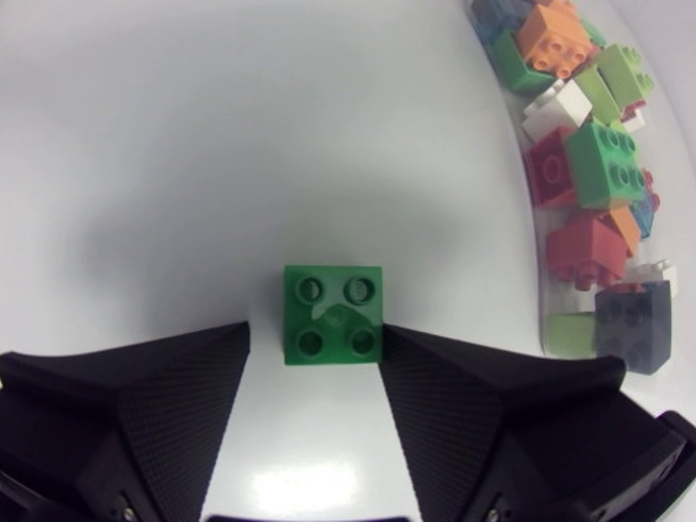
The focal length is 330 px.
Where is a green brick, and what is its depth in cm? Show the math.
Location: (332, 313)
Edges: (283, 315), (382, 315)
Apparent size = 382 - 283 = 99 px
True size ≈ 3.2 cm
Distance = focal length × true size / apparent size = 330 × 3.2 / 99 = 10.7 cm
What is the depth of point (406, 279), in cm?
12.5
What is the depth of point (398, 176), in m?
0.13
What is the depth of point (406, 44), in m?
0.15
